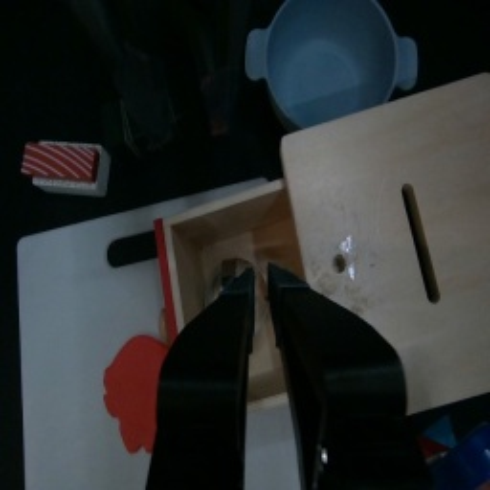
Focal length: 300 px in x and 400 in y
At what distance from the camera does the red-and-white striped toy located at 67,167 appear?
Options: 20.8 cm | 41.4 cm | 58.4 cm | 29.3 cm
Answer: 29.3 cm
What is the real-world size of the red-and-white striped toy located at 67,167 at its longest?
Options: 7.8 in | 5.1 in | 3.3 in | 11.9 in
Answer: 3.3 in
